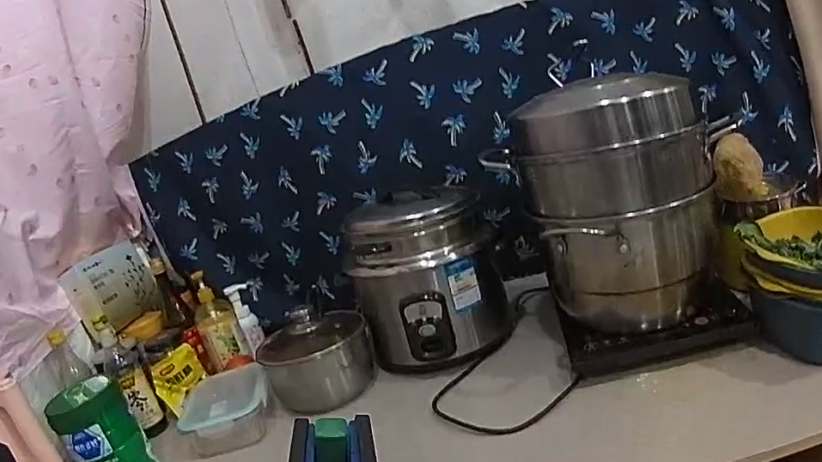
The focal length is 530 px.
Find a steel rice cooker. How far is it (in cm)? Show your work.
Pixel: (424, 291)
Endpoints: (355, 300), (494, 260)
Size in pixels = √((494 - 355)² + (300 - 260)²) = 145 px
Actual size ≈ 22.6 cm
Distance from the camera = focal length × actual size / size in pixels = 530 × 22.6 / 145 = 82.6 cm
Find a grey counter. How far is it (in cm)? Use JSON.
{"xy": [716, 407], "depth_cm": 49.9}
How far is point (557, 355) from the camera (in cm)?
75.6
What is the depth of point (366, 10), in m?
0.99
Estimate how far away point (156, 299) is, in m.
1.18
